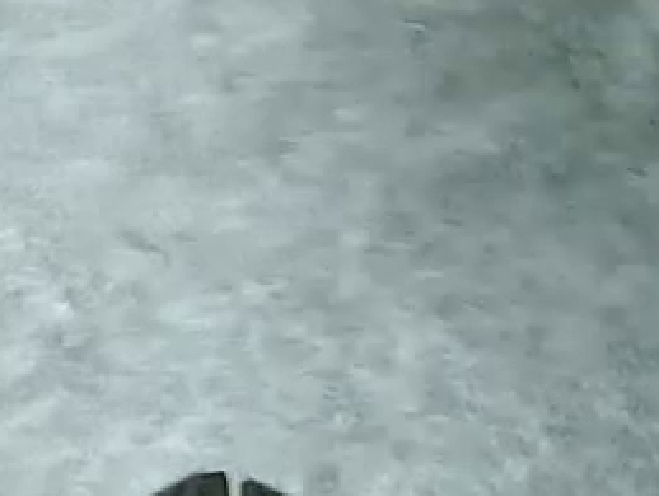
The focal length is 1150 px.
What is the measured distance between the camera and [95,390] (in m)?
0.265

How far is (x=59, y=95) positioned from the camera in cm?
26.9

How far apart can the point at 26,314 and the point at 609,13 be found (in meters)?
0.149

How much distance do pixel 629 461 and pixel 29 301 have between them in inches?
5.58

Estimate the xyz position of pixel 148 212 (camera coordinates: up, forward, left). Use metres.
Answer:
(0.008, 0.266, 0.042)

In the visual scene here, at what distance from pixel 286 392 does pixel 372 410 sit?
20mm

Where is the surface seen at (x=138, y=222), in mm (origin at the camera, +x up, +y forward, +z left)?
(6, 266, 44)

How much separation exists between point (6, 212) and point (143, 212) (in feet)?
0.108

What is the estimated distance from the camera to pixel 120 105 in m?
0.267

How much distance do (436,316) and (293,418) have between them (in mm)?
40

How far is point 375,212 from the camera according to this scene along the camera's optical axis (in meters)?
0.261

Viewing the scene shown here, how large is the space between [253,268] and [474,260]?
50 millimetres

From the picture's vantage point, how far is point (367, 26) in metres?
0.263

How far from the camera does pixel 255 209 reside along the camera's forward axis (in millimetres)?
263

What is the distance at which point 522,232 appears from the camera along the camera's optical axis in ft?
0.845

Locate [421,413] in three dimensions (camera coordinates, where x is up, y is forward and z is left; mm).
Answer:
(-37, 257, -21)

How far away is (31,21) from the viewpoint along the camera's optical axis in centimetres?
27.0

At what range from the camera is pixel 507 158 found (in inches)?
10.19
